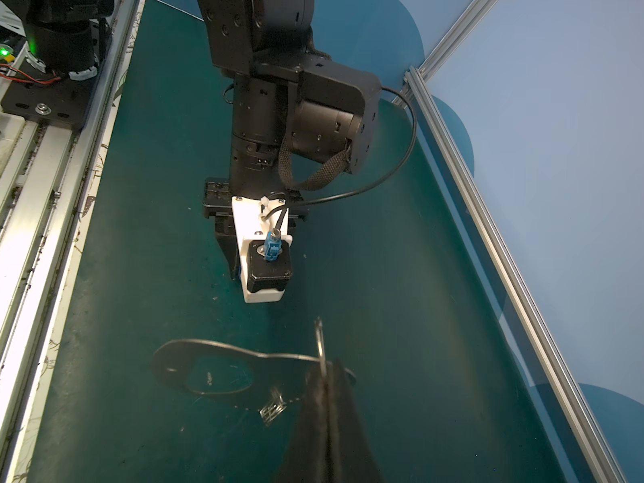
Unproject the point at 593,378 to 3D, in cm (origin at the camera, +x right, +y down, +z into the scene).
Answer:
(45.5, 21.5, 47.3)

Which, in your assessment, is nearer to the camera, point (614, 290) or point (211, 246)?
point (211, 246)

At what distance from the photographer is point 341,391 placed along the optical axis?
81 millimetres

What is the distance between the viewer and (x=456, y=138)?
28.16 inches

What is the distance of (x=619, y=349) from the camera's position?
449mm

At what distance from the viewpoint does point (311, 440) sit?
0.216 feet

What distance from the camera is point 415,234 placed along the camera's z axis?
580mm

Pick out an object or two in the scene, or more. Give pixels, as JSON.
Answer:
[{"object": "keyring", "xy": [205, 355]}]

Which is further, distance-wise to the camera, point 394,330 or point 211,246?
point 394,330

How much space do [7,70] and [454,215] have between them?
2.669 ft

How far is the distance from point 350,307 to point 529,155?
50.1cm

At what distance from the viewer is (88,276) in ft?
0.900

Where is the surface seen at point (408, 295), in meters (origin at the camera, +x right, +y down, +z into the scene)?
(0.154, 0.087, 0.492)

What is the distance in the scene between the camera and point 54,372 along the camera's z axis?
23.8 cm

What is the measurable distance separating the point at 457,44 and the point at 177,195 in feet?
2.668

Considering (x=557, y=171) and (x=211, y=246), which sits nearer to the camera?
(x=211, y=246)

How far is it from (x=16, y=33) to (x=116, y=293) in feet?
1.089

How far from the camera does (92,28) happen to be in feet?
1.066
